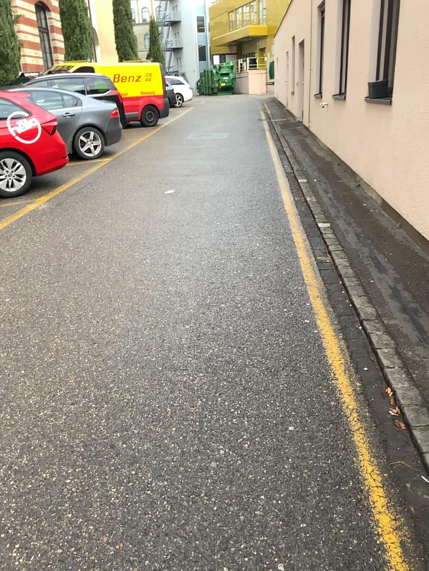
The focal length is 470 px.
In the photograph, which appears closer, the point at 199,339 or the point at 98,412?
the point at 98,412

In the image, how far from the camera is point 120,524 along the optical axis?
5.70 feet

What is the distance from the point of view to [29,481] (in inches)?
75.6

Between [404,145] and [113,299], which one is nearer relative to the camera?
[113,299]

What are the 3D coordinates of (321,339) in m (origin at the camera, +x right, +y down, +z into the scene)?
(0.66, 0.37, 2.91)

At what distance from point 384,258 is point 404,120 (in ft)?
4.69

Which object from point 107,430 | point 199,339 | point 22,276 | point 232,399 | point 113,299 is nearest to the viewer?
point 107,430

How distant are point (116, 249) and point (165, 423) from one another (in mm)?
2470

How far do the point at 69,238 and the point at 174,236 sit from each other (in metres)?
1.06

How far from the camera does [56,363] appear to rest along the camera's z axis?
2717mm

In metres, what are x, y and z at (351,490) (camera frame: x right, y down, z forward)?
(0.54, 0.83, 1.85)

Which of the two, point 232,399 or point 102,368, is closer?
point 232,399

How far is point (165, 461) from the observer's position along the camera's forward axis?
6.59 feet

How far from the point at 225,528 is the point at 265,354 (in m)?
1.18

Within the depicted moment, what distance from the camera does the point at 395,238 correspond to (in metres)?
4.34

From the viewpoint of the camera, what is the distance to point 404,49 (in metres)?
4.25

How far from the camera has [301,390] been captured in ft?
8.03

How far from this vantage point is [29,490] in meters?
1.88

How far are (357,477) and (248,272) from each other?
2.18 m

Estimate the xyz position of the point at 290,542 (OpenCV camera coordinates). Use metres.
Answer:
(0.27, 0.92, 1.67)

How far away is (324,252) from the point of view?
14.1 feet

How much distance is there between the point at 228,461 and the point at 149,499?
360 millimetres

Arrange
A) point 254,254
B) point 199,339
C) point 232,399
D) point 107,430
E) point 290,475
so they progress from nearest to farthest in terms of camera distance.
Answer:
1. point 290,475
2. point 107,430
3. point 232,399
4. point 199,339
5. point 254,254
